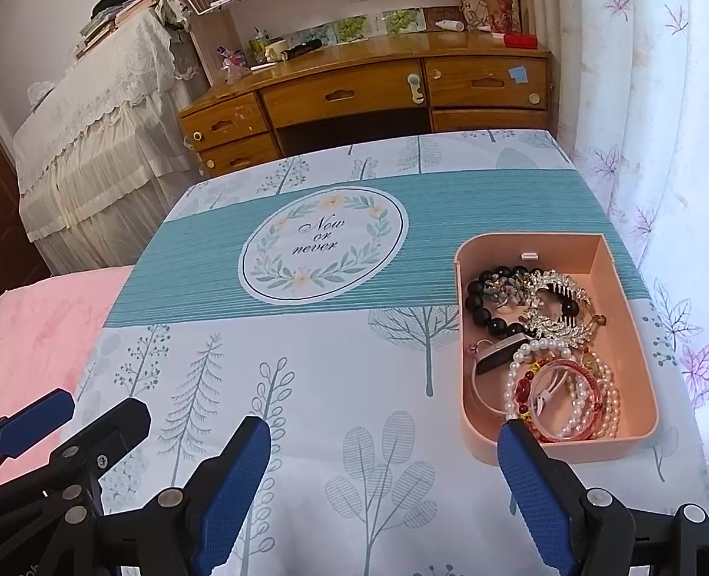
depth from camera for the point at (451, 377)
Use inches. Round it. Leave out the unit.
12
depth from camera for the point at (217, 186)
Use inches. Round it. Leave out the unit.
28
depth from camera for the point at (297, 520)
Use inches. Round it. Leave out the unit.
9
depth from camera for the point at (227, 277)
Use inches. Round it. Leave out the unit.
19
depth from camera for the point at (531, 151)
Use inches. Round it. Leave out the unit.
21
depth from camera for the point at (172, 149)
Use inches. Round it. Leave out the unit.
55
